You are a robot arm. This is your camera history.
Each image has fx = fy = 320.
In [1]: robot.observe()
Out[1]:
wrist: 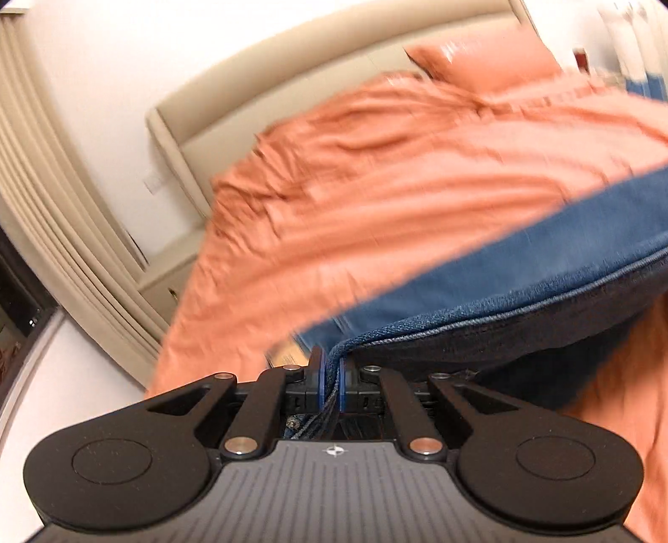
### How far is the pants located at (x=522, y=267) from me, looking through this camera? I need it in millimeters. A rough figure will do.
around 391mm

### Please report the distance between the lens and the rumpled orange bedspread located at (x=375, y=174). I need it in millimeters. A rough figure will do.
around 811mm

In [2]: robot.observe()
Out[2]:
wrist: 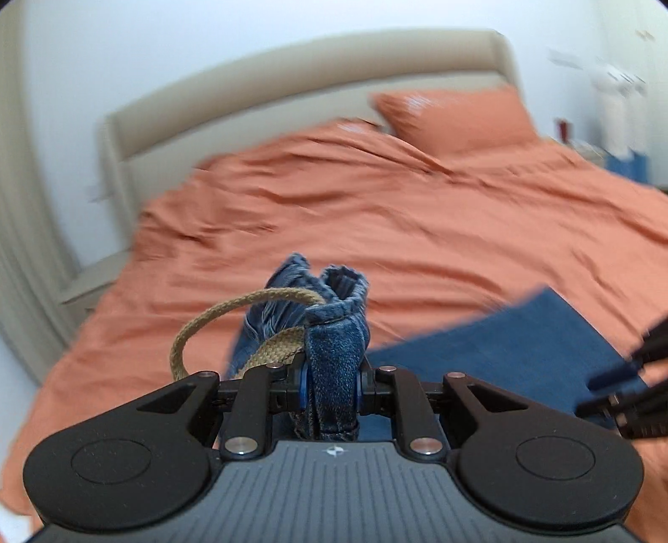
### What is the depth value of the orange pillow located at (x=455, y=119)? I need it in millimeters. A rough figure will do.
around 991mm

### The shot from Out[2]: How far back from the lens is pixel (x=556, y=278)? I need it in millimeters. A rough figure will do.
around 396mm

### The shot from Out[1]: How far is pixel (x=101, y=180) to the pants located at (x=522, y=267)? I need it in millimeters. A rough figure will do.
around 1772mm

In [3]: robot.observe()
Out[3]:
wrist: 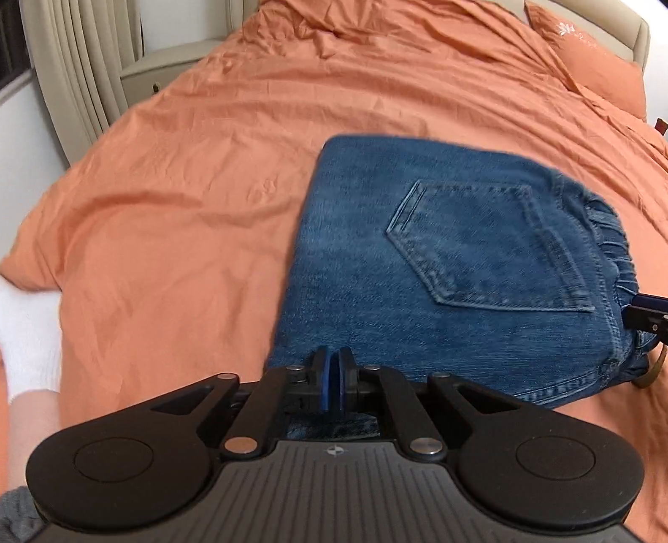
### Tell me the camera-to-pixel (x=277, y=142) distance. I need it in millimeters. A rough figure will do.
around 297mm

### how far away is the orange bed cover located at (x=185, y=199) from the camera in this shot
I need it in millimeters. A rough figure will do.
around 240mm

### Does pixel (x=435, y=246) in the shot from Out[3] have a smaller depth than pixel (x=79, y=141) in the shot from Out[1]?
yes

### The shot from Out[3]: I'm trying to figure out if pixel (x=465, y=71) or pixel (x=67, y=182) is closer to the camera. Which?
pixel (x=67, y=182)

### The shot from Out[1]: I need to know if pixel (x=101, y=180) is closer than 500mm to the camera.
no

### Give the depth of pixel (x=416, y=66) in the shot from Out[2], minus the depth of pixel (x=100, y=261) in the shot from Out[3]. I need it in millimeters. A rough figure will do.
900mm

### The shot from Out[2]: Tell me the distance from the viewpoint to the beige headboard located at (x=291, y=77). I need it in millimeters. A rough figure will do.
around 1050mm

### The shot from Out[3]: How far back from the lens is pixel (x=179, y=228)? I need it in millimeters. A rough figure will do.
around 220mm

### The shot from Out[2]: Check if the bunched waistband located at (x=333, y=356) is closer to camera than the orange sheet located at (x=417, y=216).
yes

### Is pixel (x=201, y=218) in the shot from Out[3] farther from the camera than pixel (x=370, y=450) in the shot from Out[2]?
yes

